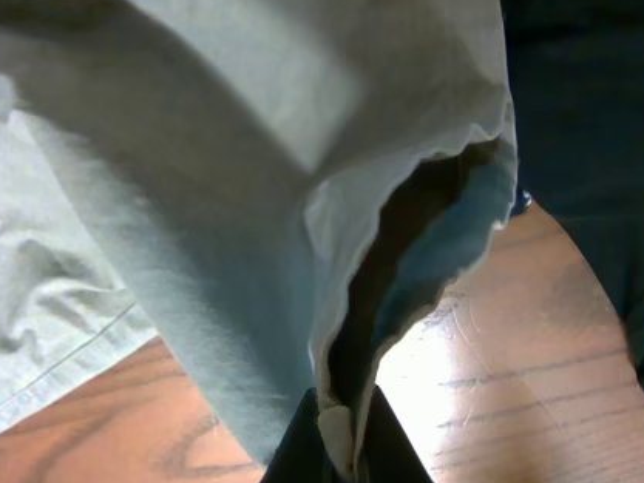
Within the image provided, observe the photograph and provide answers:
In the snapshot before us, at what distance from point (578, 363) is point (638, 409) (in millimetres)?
44

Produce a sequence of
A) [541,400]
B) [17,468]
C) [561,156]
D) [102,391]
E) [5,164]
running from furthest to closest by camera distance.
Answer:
1. [17,468]
2. [102,391]
3. [541,400]
4. [5,164]
5. [561,156]

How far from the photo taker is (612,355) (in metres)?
0.242

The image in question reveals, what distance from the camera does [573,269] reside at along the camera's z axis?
23.0 cm

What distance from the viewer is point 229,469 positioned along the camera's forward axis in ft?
0.935

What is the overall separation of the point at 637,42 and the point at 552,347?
0.143 metres

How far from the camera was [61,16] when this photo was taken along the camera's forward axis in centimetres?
21.7

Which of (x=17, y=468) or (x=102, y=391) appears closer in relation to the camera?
(x=102, y=391)

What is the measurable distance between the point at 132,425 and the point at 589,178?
262 millimetres

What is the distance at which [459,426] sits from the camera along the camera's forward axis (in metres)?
0.263

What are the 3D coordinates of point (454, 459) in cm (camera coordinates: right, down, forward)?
(7.3, 11.9, 27.0)

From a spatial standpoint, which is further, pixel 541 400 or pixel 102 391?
pixel 102 391

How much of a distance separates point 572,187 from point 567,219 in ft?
0.061

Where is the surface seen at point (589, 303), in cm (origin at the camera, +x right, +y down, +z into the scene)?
(12.9, 3.0, 23.5)

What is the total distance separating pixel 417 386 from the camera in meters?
0.257

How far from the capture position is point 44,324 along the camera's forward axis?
0.262 meters

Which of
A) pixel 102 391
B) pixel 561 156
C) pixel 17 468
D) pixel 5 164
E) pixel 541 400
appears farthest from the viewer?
pixel 17 468

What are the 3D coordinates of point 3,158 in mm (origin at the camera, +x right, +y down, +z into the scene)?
(-145, -38, 233)

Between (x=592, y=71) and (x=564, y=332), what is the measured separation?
0.411 feet

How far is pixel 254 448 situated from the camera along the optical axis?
0.241m

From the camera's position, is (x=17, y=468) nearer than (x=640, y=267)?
No

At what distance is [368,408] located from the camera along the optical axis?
0.083m
